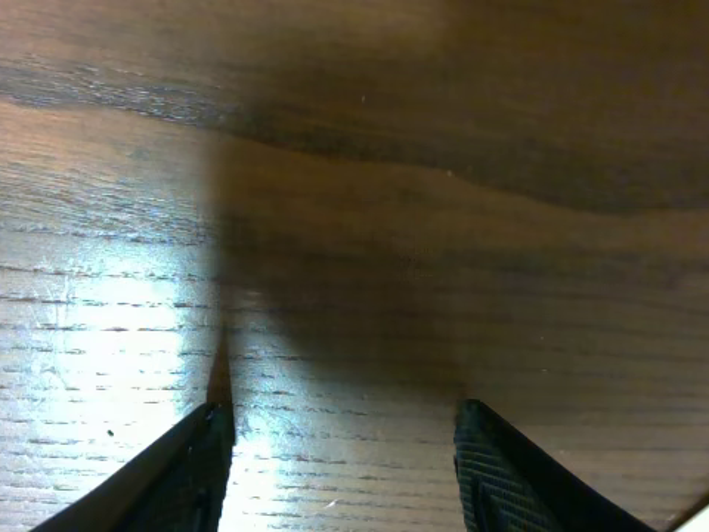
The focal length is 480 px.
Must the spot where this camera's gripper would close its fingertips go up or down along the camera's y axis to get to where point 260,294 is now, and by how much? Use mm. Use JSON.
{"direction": "up", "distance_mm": 29}

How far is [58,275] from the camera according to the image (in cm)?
8.5

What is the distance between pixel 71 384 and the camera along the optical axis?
9.2 centimetres

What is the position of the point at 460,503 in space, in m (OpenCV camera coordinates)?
(0.024, 0.054, 0.109)

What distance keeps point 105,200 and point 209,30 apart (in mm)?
34

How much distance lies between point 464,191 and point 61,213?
0.235 ft

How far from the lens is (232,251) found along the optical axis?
0.284ft

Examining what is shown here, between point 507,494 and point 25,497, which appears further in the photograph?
point 25,497

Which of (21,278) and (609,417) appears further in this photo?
(609,417)

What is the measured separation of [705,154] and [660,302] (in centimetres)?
2.9

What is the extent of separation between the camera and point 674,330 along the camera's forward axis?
0.10m

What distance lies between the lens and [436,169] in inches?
3.35

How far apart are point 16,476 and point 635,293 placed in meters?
0.13

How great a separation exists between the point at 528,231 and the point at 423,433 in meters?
0.05

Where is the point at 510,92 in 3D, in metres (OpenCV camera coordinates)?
(0.026, -0.029, 0.082)

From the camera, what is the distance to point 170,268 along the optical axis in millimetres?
86

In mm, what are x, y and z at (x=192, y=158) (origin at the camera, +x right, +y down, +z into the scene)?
(-28, -18, 81)

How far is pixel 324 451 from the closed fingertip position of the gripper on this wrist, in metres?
0.009

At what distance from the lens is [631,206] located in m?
0.09

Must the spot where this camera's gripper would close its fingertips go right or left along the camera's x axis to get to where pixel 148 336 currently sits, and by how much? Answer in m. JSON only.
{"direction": "left", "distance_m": 0.035}

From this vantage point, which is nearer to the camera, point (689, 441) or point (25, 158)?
point (25, 158)

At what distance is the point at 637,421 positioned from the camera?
10.6cm

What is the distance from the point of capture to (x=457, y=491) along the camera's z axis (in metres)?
0.11

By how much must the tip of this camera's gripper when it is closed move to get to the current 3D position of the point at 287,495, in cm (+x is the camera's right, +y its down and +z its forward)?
(-1.0, 1.6, 1.0)

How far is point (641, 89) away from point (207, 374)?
9.5 cm
